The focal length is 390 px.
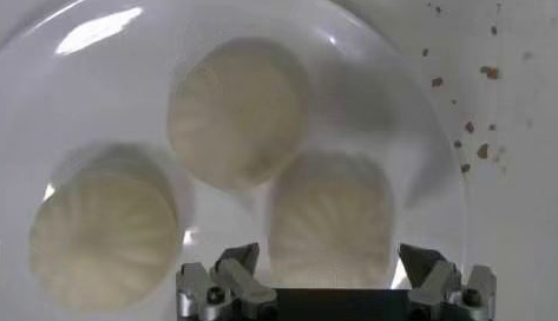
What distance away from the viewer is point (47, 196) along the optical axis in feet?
0.809

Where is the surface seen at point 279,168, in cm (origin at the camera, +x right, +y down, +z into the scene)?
(0.1, 0.5, 24.9)

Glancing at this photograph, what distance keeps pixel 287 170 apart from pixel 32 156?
0.494 ft

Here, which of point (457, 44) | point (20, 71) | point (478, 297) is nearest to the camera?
point (478, 297)

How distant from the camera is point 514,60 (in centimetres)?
26.8

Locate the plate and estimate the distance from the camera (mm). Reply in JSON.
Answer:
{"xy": [404, 107], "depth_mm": 245}

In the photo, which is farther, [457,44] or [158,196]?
[457,44]

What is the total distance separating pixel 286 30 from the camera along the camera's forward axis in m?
0.240

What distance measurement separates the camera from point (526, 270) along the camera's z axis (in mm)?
278

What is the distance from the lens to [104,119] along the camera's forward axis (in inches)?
9.70

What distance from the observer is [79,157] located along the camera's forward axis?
248mm

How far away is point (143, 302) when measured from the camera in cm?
25.7

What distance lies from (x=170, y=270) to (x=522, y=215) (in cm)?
25.2

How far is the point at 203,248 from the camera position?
0.257m

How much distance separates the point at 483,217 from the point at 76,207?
26.4 cm

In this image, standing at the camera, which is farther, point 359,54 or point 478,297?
point 359,54

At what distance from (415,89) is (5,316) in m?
0.282

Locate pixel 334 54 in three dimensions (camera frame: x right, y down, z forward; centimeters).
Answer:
(3.5, -6.6, 24.3)
